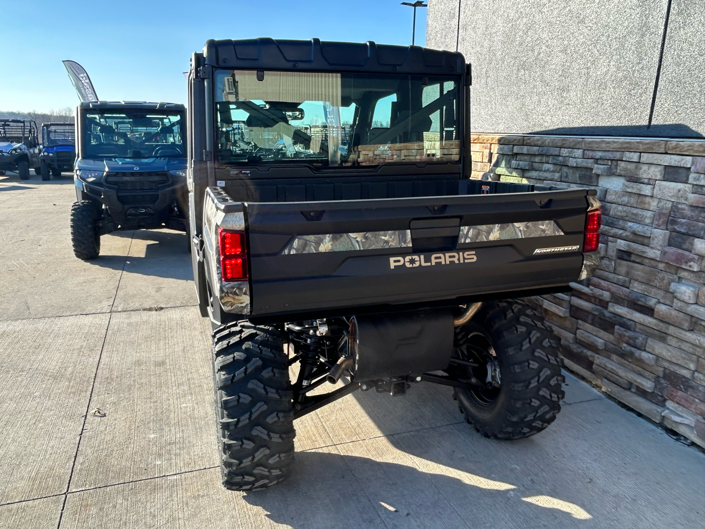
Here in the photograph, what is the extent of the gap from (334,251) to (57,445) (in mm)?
2293

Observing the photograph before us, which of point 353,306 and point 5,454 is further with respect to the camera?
point 5,454

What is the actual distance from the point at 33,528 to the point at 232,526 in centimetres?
99

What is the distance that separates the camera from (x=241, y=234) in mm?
2305

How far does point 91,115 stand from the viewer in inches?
313

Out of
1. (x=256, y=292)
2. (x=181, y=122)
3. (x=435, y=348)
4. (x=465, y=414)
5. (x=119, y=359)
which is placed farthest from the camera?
(x=181, y=122)

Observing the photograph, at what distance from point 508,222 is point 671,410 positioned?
6.13 ft

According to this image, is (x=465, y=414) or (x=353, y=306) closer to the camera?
(x=353, y=306)

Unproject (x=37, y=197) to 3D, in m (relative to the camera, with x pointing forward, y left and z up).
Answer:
(14.46, 8.66, 1.85)

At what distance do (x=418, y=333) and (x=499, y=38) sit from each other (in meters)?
4.37

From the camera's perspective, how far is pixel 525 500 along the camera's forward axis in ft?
9.36

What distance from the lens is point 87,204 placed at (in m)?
7.47

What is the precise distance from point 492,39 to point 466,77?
2.48 metres

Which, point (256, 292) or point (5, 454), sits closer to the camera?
point (256, 292)

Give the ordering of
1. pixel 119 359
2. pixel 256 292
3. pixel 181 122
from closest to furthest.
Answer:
pixel 256 292
pixel 119 359
pixel 181 122

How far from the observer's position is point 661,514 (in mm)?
2756

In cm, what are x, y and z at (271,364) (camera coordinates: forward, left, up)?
(275, 42, -52)

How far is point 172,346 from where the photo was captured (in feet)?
15.6

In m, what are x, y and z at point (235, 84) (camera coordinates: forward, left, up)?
(3.48, 0.77, 1.19)

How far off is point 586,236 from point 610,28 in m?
2.34

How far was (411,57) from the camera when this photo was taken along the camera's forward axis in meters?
3.73

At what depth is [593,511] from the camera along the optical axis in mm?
2770

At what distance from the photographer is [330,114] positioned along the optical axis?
3.76 m
